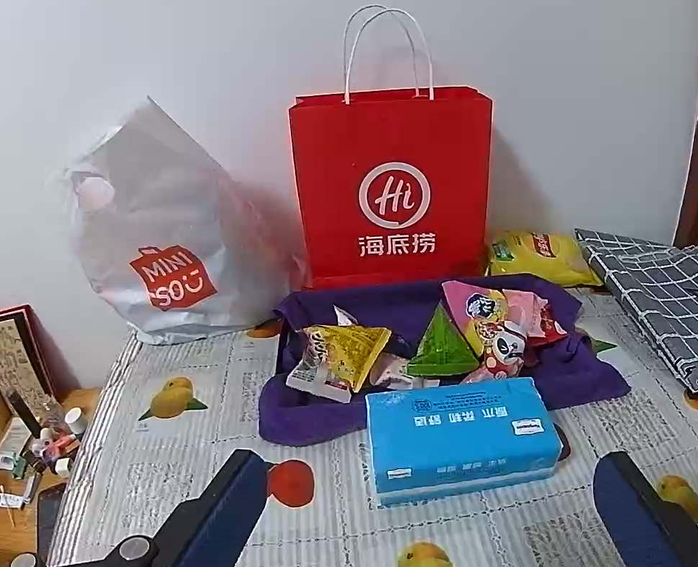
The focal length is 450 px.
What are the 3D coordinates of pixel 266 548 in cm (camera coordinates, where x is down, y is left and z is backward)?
(21.2, 7.7, -31.4)

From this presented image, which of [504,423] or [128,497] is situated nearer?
[504,423]

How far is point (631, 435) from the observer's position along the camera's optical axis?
1.166ft

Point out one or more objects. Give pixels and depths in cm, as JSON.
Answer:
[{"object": "crumpled grey plastic shopping bag", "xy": [164, 245], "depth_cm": 47.4}, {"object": "blue rectangular tissue pack", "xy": [460, 436], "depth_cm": 32.3}, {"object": "rumpled purple fabric tray", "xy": [309, 418], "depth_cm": 39.6}, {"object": "yellow crisp bag", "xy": [536, 256], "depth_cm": 59.2}]

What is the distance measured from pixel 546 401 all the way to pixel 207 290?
40.3cm

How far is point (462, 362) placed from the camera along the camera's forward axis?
0.431 meters

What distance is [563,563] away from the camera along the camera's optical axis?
0.261m

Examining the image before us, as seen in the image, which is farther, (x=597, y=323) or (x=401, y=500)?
(x=597, y=323)

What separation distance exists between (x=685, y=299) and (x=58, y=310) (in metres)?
1.060

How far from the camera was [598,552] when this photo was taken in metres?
0.261

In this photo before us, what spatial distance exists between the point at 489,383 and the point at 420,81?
41.8 centimetres

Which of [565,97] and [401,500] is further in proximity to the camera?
[565,97]

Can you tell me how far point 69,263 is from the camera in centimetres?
66.7

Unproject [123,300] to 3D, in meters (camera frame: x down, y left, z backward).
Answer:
(0.014, 0.295, -0.525)

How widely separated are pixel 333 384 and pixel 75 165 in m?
0.358

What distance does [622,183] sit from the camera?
25.01 inches

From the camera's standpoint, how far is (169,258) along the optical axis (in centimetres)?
49.5

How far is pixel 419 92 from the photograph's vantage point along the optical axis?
54.1 cm
